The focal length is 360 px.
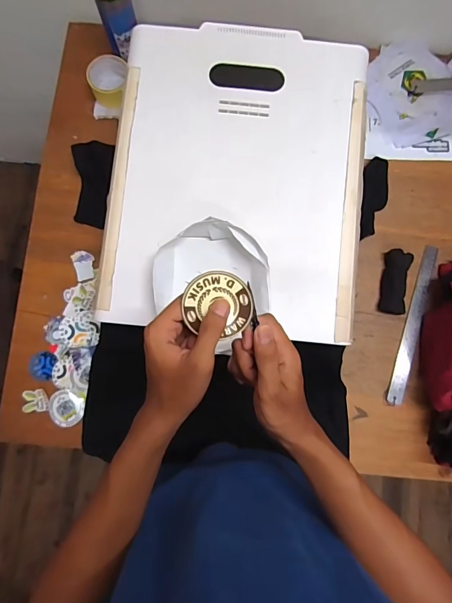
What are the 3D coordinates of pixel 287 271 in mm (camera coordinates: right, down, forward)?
(96, -47, 567)

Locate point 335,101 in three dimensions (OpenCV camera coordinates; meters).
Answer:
(0.179, -0.326, 0.589)

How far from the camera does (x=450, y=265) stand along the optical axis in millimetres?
721

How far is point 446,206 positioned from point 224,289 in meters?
0.640

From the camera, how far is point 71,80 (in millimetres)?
771

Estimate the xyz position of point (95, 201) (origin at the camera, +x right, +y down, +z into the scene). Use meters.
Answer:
(-0.263, -0.201, 0.728)

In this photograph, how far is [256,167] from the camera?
23.05 inches

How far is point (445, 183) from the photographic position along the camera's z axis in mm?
749

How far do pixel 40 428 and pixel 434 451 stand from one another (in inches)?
29.44

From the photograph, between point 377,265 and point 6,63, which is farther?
point 6,63

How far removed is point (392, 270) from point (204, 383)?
0.533 meters

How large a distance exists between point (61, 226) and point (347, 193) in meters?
0.546

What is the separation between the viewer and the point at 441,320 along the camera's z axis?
651 millimetres

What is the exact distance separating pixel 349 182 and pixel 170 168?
286mm

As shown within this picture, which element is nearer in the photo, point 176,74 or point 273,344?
point 273,344

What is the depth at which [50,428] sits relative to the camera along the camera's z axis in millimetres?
694

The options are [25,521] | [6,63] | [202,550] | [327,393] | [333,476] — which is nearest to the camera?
[202,550]

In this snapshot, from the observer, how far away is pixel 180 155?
582 mm

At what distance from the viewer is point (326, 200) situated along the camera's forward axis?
0.573m

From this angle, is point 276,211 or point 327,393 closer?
point 276,211

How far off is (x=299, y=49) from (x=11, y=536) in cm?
186.6

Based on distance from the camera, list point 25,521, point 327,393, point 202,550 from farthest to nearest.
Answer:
point 25,521, point 327,393, point 202,550

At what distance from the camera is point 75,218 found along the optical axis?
732 millimetres
